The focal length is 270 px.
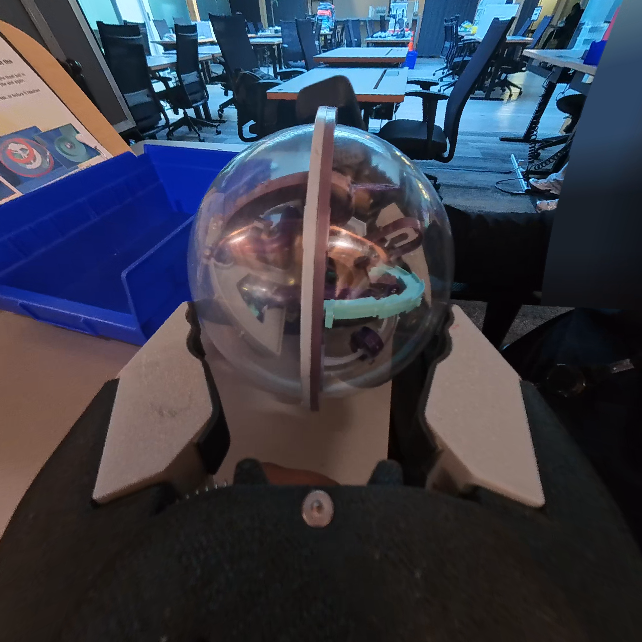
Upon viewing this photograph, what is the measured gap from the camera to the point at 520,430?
0.222 feet

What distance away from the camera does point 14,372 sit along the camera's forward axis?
26.4 centimetres

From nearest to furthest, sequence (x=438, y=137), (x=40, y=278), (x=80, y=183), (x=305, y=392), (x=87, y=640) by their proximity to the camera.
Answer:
(x=87, y=640), (x=305, y=392), (x=40, y=278), (x=80, y=183), (x=438, y=137)

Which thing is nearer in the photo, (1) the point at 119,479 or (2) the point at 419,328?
(1) the point at 119,479

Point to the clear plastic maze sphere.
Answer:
[365, 222]

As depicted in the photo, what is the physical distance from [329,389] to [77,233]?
1.359 feet

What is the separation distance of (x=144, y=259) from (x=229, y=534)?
8.89 inches

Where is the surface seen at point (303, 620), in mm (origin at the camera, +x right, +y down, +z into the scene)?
(-2, 43, 38)

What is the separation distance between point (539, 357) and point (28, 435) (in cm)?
48.7

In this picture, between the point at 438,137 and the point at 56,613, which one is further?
the point at 438,137

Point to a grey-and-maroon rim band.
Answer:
(314, 260)

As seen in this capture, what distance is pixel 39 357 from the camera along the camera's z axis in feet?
0.904

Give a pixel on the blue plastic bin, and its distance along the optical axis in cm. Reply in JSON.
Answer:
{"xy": [80, 243], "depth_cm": 35.0}

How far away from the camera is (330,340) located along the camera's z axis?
107 millimetres

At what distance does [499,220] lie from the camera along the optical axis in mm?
336

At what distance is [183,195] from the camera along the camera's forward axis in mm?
456

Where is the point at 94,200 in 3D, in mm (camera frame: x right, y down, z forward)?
(-303, -161, 360)

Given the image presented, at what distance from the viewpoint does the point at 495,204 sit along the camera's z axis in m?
2.139

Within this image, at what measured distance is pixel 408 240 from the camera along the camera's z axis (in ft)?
0.369

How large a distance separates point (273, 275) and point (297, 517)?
7.7cm
